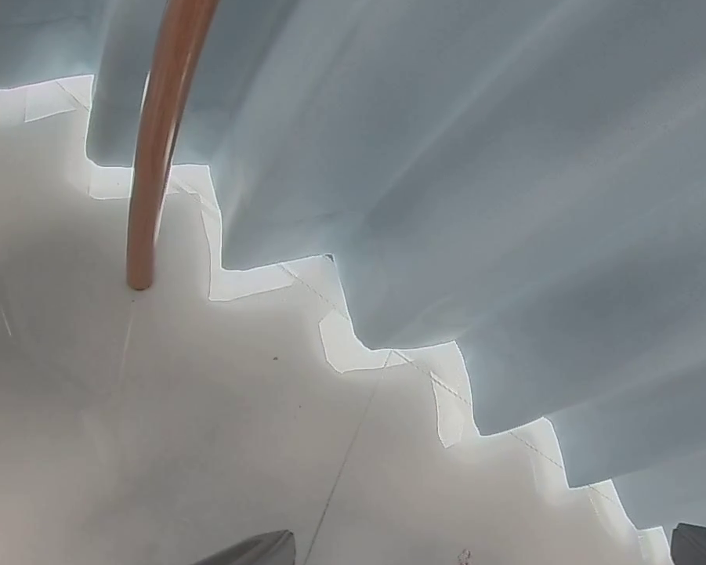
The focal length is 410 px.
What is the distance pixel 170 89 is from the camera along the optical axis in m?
0.253

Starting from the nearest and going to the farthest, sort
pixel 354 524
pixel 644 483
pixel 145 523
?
pixel 145 523, pixel 354 524, pixel 644 483

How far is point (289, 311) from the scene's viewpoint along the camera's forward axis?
523 mm

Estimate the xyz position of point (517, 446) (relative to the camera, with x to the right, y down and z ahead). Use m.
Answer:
(0.265, 0.274, 0.605)

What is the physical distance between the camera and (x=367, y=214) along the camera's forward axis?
452 millimetres

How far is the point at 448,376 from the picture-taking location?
0.619 metres

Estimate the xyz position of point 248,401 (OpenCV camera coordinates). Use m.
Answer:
(-0.115, 0.123, 0.433)

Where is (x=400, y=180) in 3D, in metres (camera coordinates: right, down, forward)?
(0.045, -0.102, 0.406)

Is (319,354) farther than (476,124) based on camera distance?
Yes

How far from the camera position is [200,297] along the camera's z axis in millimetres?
472

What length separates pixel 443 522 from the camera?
0.473m

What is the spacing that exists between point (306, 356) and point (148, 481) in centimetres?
22.6

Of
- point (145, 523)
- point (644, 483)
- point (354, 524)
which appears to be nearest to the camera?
point (145, 523)

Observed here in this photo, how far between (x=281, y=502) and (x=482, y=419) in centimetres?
29.5

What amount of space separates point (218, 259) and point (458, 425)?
0.407 meters

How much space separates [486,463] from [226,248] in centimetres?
46.8

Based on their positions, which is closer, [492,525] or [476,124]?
[476,124]

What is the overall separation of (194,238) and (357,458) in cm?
33.2

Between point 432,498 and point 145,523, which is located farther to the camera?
point 432,498

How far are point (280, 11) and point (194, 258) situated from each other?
0.282 m

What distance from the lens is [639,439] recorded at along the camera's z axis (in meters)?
0.483

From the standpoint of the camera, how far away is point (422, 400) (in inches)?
22.58

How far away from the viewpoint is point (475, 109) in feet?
1.077
